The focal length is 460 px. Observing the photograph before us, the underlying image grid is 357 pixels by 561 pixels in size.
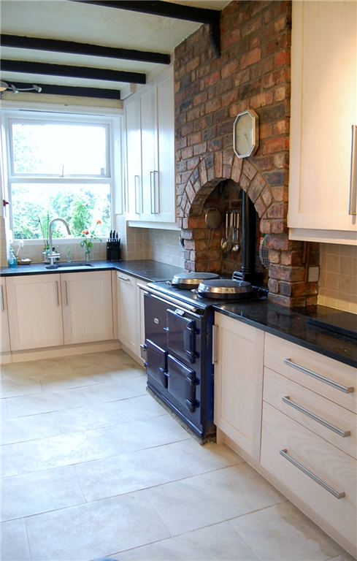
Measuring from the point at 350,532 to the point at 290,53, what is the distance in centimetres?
207

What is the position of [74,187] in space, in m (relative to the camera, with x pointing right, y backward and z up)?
(-1.11, -4.82, 0.99)

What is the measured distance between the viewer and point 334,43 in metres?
1.90

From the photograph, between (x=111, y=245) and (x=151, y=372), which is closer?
(x=151, y=372)

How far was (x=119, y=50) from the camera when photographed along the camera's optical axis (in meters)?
3.36

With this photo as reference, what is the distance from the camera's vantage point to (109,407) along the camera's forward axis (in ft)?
10.3

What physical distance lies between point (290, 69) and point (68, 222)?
316 centimetres

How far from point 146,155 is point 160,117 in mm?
426

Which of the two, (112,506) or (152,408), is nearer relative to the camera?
(112,506)

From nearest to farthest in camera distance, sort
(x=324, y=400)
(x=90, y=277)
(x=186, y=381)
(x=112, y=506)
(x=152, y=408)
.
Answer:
(x=324, y=400)
(x=112, y=506)
(x=186, y=381)
(x=152, y=408)
(x=90, y=277)

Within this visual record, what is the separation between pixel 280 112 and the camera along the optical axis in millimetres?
2238

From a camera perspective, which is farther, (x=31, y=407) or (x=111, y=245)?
(x=111, y=245)

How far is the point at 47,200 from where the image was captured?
4.71 m

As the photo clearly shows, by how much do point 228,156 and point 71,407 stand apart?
1984 millimetres

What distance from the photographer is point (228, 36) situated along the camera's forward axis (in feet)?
8.71

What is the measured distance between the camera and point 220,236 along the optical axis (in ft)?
11.2

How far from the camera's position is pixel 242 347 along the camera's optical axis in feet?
7.47

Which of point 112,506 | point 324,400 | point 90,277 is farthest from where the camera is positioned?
point 90,277

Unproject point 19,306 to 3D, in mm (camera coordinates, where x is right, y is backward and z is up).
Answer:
(-1413, -4043, -230)

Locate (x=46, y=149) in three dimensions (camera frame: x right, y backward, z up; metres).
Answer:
(-1.35, -4.66, 1.34)

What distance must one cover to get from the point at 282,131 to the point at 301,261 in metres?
0.66

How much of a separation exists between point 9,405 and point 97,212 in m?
2.41

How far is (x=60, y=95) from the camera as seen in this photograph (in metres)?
4.36
